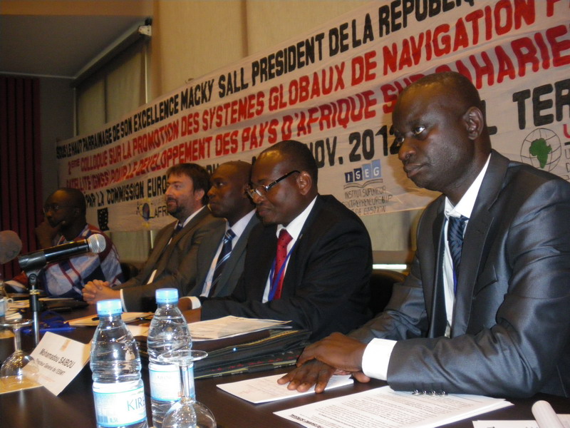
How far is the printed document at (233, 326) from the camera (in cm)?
137.1
